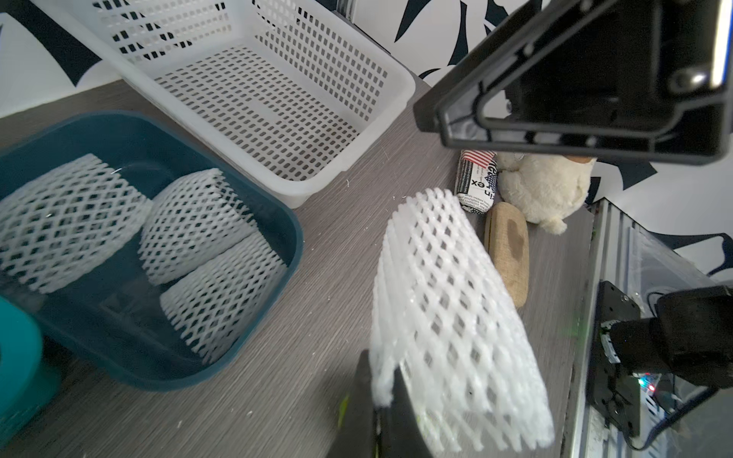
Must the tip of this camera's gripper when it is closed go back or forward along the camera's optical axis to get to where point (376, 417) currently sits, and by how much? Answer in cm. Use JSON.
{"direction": "back", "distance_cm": 2.8}

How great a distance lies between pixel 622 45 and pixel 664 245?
73.8cm

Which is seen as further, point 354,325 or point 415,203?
point 354,325

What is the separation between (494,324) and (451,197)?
0.06 metres

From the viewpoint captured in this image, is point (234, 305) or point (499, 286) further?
point (234, 305)

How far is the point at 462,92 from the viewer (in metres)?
0.08

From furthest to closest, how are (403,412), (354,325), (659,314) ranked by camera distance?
(659,314) → (354,325) → (403,412)

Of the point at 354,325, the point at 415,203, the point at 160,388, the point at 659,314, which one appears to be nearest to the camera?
the point at 415,203

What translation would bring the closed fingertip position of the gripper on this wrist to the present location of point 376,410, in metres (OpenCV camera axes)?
(0.001, -0.003, -0.028)

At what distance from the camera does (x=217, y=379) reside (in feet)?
0.77

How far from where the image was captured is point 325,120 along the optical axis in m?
0.41

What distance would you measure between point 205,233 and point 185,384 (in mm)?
117

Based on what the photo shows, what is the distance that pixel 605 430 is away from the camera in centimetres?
32.4

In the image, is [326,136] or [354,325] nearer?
[354,325]

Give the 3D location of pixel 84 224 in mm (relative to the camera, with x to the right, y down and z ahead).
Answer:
(-236, 4, 209)

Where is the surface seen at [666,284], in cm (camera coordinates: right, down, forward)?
(56.8, 11.7, 49.3)

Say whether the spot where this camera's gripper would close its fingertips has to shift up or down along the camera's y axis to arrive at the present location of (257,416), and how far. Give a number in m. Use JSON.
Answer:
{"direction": "down", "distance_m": 0.115}

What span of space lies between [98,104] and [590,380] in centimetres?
72.1

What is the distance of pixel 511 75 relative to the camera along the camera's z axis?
0.08 metres

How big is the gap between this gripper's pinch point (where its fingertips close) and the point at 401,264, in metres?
0.04

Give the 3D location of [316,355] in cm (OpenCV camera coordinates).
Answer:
(-5.9, 13.2, 26.6)

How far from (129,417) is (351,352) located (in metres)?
0.19

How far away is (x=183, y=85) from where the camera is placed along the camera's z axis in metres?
0.36

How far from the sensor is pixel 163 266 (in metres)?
0.24

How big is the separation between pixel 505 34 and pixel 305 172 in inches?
12.09

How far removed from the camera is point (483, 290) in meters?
0.10

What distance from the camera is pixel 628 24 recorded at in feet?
0.25
